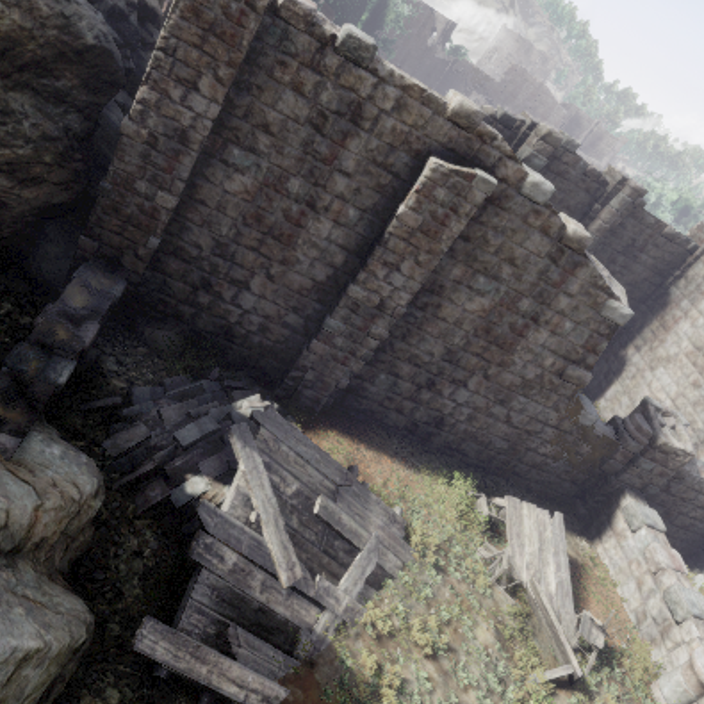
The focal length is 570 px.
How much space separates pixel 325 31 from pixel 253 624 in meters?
9.29

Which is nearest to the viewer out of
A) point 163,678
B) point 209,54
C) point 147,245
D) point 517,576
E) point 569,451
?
point 163,678

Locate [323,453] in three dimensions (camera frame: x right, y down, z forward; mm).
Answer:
(-486, 1778, 10904)

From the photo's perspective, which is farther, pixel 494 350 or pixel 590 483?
pixel 590 483

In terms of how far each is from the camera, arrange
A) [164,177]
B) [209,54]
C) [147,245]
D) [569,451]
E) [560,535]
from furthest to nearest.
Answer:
[569,451]
[560,535]
[147,245]
[164,177]
[209,54]

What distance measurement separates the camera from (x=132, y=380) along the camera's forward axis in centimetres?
1160

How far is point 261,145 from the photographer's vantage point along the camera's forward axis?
1031 centimetres

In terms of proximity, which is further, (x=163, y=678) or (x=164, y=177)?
(x=164, y=177)

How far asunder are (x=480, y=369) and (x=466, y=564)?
4198 mm

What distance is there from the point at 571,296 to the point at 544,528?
5.42m

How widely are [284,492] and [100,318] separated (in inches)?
175

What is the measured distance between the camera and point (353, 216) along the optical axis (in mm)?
11194

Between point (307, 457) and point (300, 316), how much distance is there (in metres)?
3.40

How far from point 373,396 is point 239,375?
10.6 feet

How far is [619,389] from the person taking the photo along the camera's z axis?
23.5 meters

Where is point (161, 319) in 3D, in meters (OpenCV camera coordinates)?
(-4.14, -0.80, 12.82)

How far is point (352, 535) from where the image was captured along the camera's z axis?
10.7 metres

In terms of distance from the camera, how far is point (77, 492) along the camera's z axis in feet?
26.8

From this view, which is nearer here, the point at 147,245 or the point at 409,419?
the point at 147,245

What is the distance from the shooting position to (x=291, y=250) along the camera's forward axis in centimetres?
1167

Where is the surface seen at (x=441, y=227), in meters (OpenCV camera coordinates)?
(1.78, -2.50, 10.92)

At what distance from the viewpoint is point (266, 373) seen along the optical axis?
44.9ft

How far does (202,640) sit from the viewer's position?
8.19m
